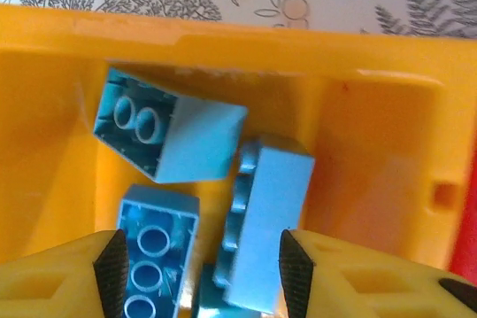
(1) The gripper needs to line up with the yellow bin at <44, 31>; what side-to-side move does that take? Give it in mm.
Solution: 36 millimetres to the left
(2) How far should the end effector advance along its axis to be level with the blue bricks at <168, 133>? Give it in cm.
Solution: 3.3 centimetres
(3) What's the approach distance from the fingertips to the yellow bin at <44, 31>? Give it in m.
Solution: 0.008 metres
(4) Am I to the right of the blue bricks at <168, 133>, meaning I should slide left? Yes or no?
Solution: yes
